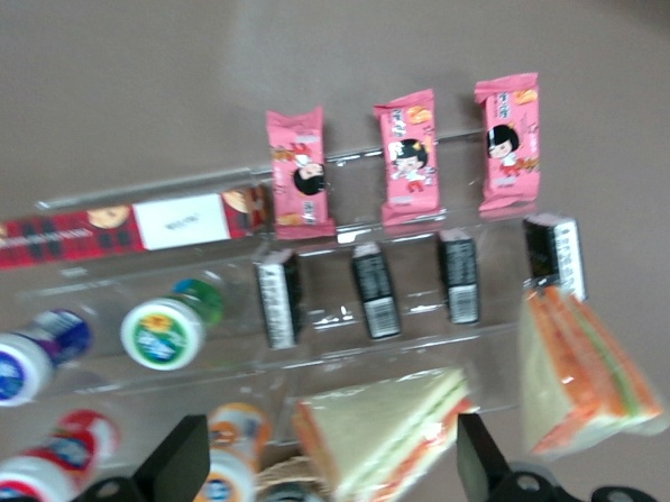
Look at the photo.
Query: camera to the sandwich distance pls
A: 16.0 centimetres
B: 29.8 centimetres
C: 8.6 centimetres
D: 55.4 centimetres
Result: B: 29.8 centimetres
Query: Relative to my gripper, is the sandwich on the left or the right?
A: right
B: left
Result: A: right
